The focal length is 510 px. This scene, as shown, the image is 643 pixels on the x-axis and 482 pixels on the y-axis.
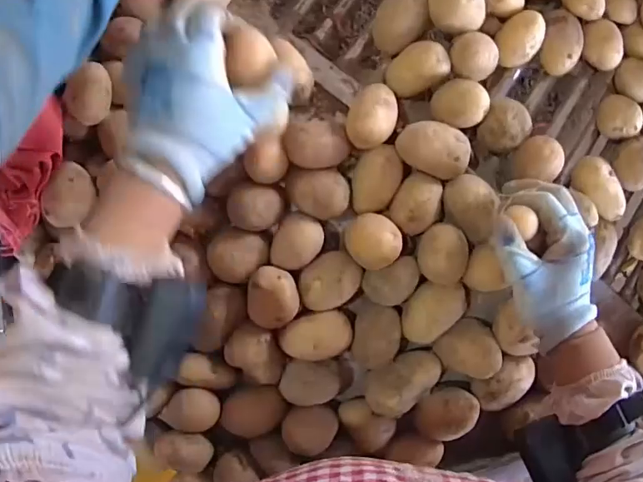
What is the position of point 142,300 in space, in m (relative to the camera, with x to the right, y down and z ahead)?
(-0.108, 0.038, 0.298)

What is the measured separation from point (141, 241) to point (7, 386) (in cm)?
12.9

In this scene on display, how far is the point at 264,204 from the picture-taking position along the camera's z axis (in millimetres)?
422

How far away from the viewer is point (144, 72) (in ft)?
1.027

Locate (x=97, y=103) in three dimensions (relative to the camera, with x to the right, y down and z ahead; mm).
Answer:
(-196, -116, 406)

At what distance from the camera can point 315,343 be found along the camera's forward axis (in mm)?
430

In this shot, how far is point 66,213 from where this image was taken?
15.87 inches

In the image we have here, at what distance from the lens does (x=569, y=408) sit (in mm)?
337

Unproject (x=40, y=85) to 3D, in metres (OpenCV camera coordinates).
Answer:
(-0.157, -0.083, 0.244)

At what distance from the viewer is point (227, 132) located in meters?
0.325

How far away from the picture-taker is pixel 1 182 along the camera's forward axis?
369 mm

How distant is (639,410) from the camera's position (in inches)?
12.88

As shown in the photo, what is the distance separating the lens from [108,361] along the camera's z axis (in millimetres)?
292
